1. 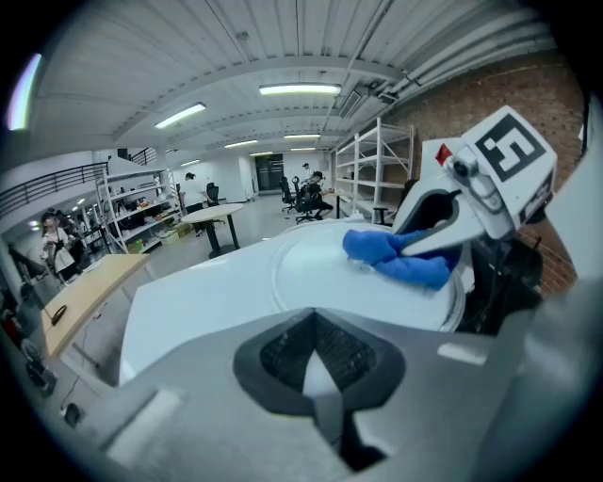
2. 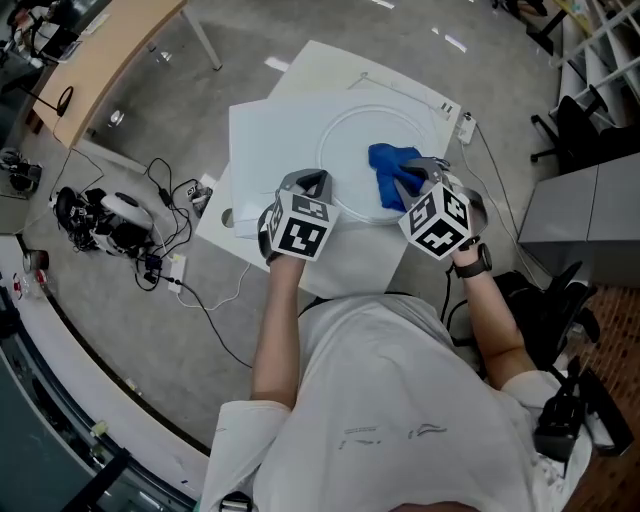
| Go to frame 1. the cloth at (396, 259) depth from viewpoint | 0.15 meters. |
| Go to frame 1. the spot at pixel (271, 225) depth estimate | 3.45 meters. |
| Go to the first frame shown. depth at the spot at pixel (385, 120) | 2.15 meters. |
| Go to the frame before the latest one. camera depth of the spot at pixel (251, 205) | 5.45 meters. |
